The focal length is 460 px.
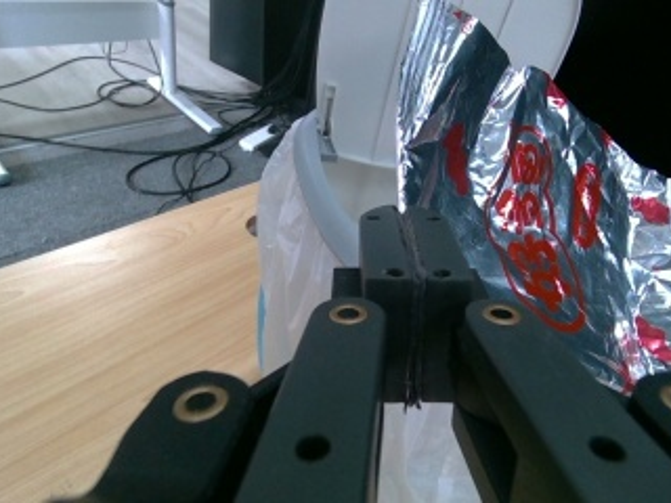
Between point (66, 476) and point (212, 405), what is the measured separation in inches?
14.20

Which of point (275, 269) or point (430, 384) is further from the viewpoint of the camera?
point (275, 269)

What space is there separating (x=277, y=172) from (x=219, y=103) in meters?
1.937

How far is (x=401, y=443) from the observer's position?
0.228 metres

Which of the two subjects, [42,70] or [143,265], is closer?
[143,265]

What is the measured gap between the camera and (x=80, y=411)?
1.240ft

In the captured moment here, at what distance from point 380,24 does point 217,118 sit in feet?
6.014

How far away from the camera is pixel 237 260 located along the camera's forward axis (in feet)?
1.751

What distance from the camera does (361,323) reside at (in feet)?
0.244

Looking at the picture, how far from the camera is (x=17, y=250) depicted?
4.178 feet

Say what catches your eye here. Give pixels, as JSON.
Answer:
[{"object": "wrapper", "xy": [542, 221]}]

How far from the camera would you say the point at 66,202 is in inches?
56.87

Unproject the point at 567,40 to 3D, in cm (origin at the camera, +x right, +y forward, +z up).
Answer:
(15.0, 28.3, 13.7)

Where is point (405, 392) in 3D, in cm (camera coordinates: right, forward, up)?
(1.4, 9.1, -2.9)

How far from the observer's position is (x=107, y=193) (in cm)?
150.8

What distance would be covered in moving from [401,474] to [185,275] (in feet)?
1.122

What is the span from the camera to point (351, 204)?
1.093 ft
